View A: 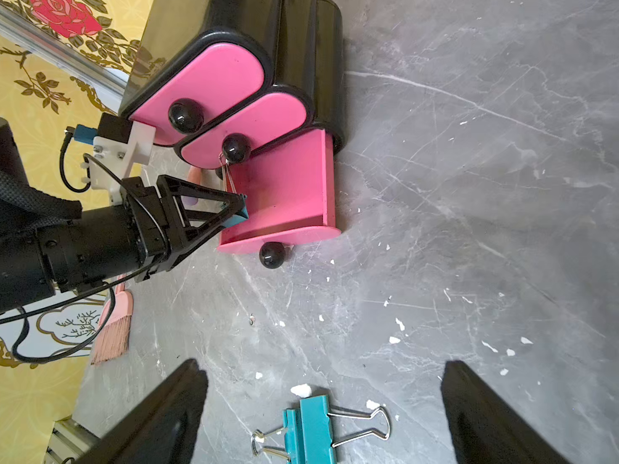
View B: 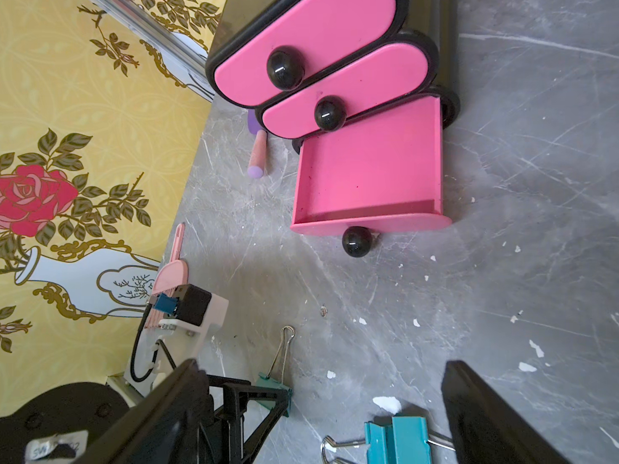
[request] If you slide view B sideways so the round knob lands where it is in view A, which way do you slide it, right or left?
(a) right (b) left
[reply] b
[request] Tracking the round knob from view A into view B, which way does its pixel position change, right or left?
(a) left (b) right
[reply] b
